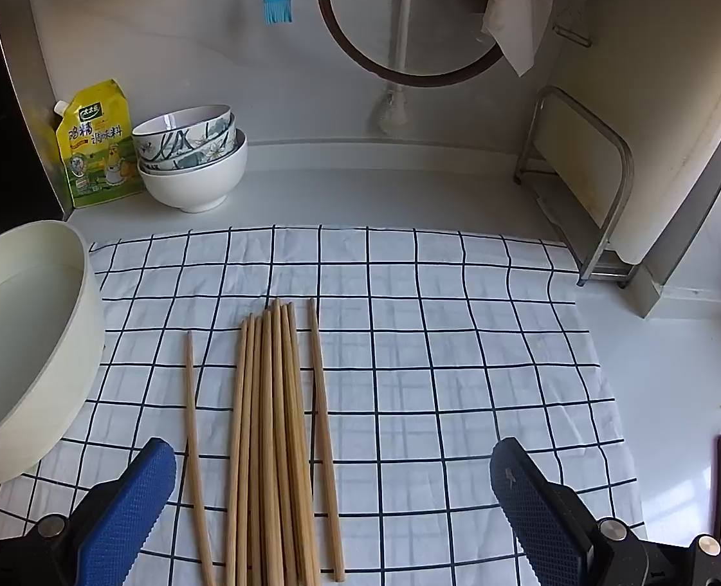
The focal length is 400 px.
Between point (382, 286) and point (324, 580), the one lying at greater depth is point (382, 286).
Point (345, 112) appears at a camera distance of 48.4 centimetres.
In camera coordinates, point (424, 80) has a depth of 39.0 centimetres.
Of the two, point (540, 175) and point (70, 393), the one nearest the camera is point (70, 393).
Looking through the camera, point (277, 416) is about 27.0 centimetres away.
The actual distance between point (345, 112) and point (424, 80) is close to 12.9 centimetres.
